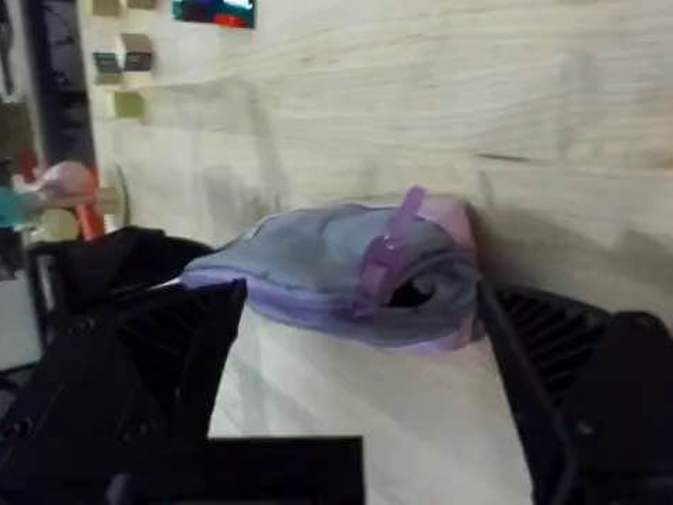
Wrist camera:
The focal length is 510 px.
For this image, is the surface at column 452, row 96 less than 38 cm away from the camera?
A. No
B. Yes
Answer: B. Yes
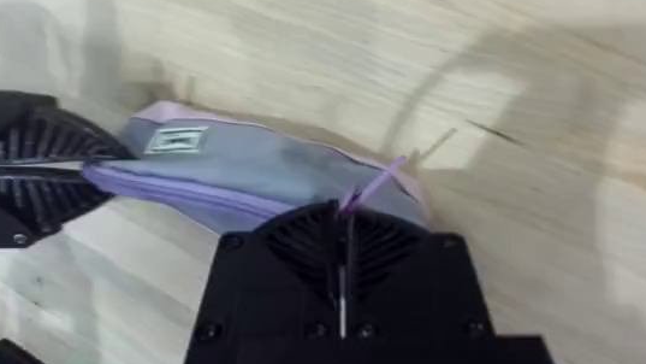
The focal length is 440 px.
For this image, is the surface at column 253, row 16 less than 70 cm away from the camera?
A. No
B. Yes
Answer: B. Yes
